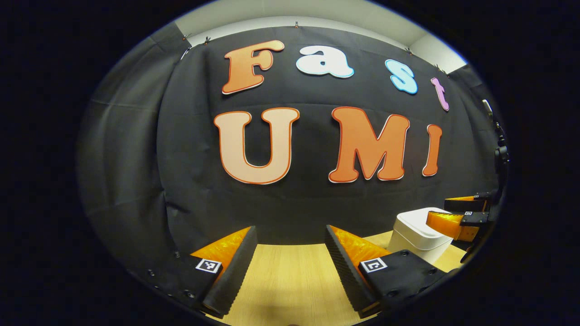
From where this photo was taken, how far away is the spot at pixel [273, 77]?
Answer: 19.4 in.
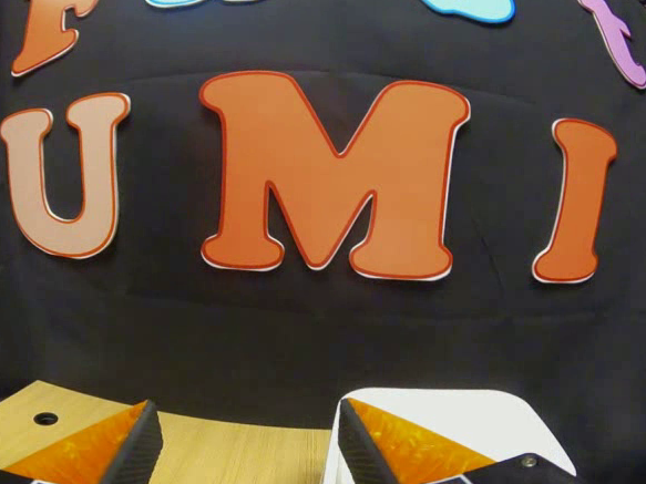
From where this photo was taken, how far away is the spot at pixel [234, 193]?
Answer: 16.9 in.
